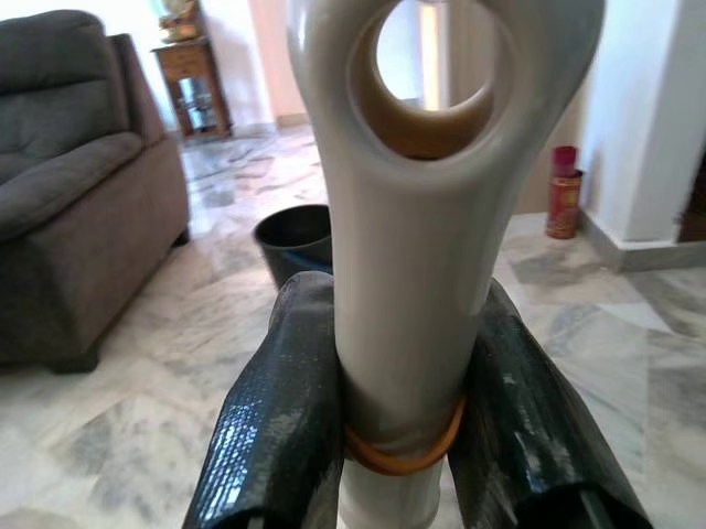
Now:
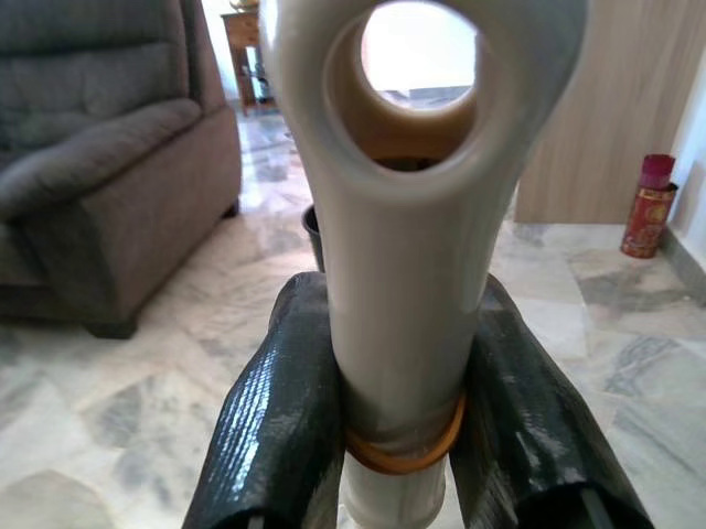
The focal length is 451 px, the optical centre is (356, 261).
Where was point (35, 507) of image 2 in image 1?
out of view
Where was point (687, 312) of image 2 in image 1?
[605, 280]
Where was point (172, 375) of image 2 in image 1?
[140, 399]
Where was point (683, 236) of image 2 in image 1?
[594, 215]
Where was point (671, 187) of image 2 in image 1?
[578, 174]
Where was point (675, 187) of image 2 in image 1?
[581, 173]
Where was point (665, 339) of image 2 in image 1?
[589, 306]
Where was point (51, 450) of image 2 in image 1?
[20, 489]
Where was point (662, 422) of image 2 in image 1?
[590, 375]
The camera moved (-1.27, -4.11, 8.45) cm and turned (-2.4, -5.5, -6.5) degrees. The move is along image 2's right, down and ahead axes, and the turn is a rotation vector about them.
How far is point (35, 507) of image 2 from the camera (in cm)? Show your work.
Match in image 1: out of view, so can't triangulate
Estimated depth: about 89.7 cm
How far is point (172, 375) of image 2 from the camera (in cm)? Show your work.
Match in image 1: (140, 399)
Lens distortion: small
With the camera's turn undone = (140, 399) rotated by (2.4, 5.5, 6.5) degrees = (181, 352)
Disparity in y = 352 - 375 = -23 px
Pixels from centre = 352 - 261 = 91 px
Depth = (focal length * move down - pixels from centre * move ahead) / disparity = (451 * (-4.11) - 91 * 8.45) / (-23) = (-1853.61 - 768.95) / (-23) = -2622.56 / (-23) = 114.0 cm
